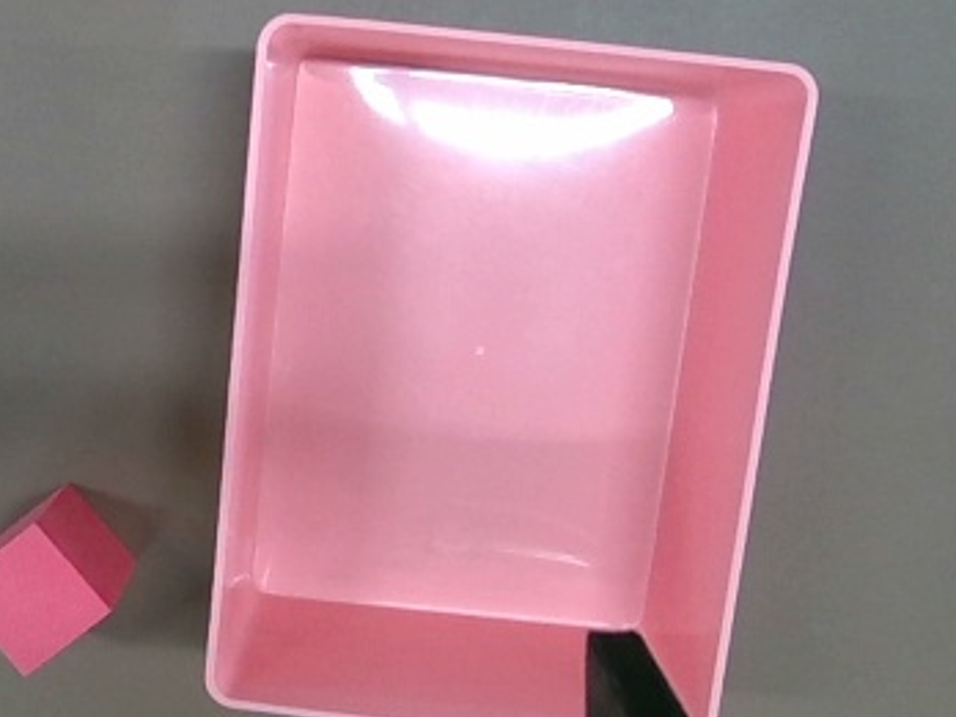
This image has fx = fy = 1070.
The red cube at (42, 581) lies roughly 410 mm from the fingertips.
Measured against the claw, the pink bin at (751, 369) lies right.
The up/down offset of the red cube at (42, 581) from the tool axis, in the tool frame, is 142 mm down.
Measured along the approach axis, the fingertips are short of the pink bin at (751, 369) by 318 mm.
